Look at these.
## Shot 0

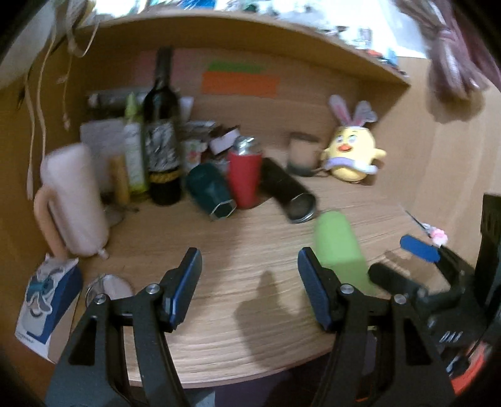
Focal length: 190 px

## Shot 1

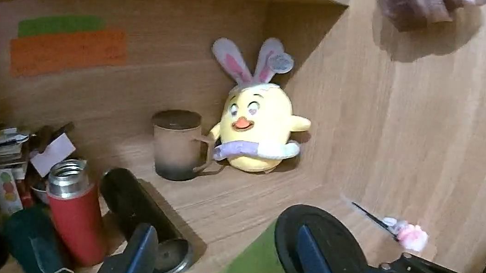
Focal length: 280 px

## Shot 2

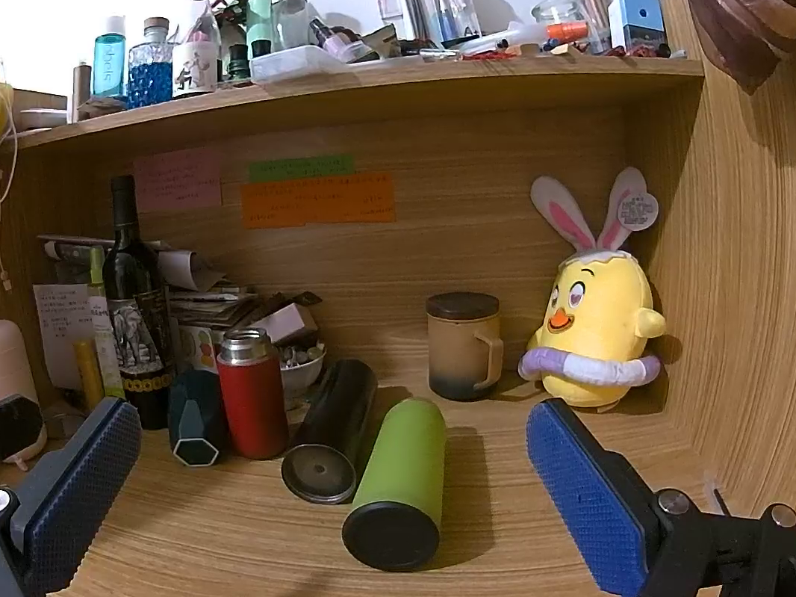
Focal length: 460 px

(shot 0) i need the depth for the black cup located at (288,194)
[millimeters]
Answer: Roughly 322 mm from the viewpoint.
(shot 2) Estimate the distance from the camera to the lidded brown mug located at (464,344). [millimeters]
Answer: 503 mm or so.
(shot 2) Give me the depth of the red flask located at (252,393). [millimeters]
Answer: About 419 mm.
